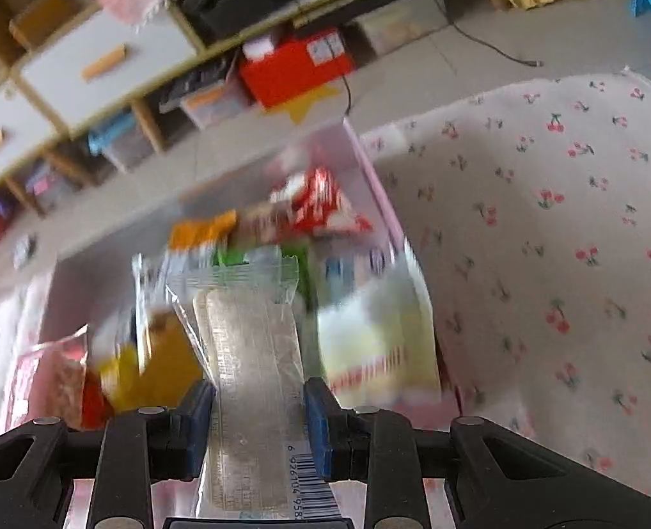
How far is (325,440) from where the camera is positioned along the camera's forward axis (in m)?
0.095

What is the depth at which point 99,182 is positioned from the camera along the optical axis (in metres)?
1.155

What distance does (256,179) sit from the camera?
12.79 inches

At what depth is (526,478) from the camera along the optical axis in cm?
7.3

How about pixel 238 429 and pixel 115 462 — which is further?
pixel 238 429

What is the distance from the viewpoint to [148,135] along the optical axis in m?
1.063

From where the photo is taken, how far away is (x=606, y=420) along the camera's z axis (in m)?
0.187

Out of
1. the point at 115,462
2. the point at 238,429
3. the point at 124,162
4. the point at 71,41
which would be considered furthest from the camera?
the point at 124,162

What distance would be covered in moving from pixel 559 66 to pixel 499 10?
252mm

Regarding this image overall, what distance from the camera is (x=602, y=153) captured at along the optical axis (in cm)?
26.6

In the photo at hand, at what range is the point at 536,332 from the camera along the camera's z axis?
225mm

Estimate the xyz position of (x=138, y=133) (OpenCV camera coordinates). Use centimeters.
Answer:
(-44.8, -32.4, 107.2)

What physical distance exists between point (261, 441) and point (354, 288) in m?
0.143

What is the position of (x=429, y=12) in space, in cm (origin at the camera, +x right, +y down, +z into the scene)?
(23.8, -53.6, 91.2)

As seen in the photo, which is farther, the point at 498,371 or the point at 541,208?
the point at 541,208

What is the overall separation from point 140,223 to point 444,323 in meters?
0.226

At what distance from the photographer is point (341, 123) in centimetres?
30.3

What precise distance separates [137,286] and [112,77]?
789 millimetres

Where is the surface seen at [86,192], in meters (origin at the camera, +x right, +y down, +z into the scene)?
(-0.642, -0.201, 1.170)

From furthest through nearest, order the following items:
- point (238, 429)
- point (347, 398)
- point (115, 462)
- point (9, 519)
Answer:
point (347, 398)
point (238, 429)
point (115, 462)
point (9, 519)

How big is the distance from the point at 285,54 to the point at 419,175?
73.1 cm

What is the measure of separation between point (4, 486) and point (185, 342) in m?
0.207
